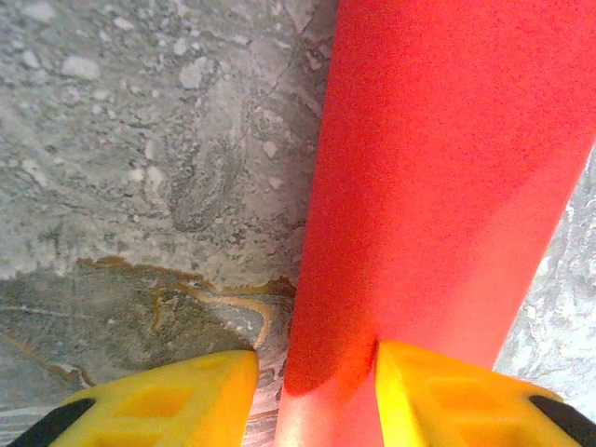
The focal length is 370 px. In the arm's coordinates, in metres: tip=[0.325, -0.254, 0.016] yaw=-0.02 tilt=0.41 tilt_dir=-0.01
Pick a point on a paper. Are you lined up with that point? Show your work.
Paper: pixel (438, 158)
Going straight down, the gripper lands at: (307, 361)
Offset right in the picture ≈ 0.028 m
Offset up in the picture ≈ 0.051 m
Picture right, in the arm's axes = (cos(yaw), sin(yaw)) = (cos(-0.02), sin(-0.02)) = (1.000, -0.020)
Picture up, in the arm's axes = (-sin(yaw), cos(yaw)) = (0.020, 1.000)
Move = offset right × picture right + offset up × picture up = 0.028 × (1.000, -0.020) + 0.051 × (0.020, 1.000) = (0.029, 0.050) m
Target = tip + move = (0.325, -0.254) + (0.029, 0.050) = (0.354, -0.204) m
Length of the move = √(0.029² + 0.050²) = 0.058 m
Lined up (within 0.02 m)? 0.058 ≥ 0.02, so no
